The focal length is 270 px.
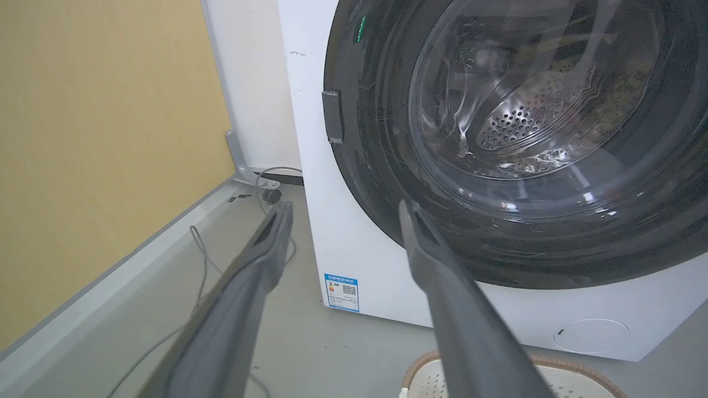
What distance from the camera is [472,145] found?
371 mm

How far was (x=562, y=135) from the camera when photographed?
1.092 ft

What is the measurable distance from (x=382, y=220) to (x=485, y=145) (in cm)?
17.5

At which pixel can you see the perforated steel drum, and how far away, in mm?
(515, 118), 342 mm

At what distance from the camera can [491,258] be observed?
1.198 feet

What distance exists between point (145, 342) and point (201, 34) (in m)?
0.851

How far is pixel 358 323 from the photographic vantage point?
1.915ft

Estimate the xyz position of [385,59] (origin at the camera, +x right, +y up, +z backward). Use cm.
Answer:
(3.7, 14.3, -28.8)

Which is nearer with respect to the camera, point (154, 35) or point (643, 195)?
point (643, 195)

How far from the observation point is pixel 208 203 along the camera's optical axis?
971 mm

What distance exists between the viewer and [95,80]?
572mm

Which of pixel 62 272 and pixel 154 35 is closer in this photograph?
pixel 62 272

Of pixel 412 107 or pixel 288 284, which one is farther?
pixel 288 284

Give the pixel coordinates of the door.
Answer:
(376, 166)

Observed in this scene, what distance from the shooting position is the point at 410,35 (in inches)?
11.00

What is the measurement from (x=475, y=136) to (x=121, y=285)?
3.025 ft

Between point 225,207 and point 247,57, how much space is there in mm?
534

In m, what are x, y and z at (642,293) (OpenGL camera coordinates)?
(0.429, -0.146, -0.369)

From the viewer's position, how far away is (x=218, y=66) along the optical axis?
0.890 metres
